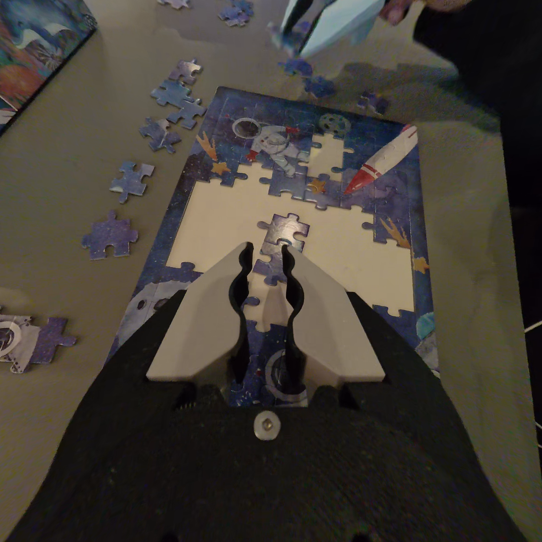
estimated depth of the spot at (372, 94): 256 mm
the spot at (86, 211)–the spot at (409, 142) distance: 303 mm
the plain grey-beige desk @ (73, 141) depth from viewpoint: 199 mm
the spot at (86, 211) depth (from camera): 176 mm
